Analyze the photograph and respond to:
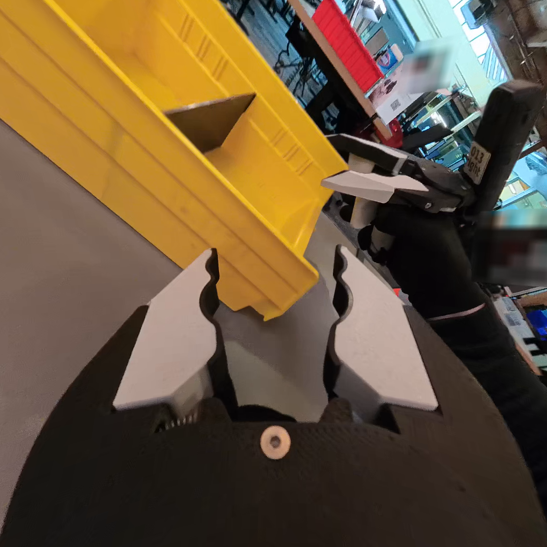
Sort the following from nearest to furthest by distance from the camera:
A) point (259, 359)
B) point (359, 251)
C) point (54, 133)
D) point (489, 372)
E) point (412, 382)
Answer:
point (412, 382)
point (54, 133)
point (259, 359)
point (489, 372)
point (359, 251)

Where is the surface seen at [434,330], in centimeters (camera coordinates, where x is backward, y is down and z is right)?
(-28.6, 6.7, 19.2)

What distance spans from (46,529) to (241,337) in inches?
6.85

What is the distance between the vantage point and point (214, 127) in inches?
9.85

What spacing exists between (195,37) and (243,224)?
0.253m

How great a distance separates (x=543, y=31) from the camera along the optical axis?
13.890 ft

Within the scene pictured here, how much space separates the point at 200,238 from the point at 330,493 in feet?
0.509

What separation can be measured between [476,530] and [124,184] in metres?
0.205

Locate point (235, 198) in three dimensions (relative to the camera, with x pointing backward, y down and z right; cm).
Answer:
(-13.8, -4.2, -2.1)

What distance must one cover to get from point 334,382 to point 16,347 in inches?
6.21

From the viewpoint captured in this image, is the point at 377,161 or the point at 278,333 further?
the point at 377,161

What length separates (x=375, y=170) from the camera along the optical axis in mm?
292

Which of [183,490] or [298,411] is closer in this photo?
[183,490]

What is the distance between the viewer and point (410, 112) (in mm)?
2178

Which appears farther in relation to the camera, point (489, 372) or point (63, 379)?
point (489, 372)

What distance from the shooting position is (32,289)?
139mm

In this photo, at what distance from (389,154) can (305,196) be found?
0.355ft

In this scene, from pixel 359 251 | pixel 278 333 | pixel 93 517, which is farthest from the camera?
pixel 359 251

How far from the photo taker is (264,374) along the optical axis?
0.215 m

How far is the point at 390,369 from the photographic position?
6.7cm

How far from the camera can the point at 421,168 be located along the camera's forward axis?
0.824 feet

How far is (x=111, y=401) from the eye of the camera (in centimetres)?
6.1

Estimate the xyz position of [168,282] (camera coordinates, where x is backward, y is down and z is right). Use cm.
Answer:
(-19.4, 0.7, -8.2)
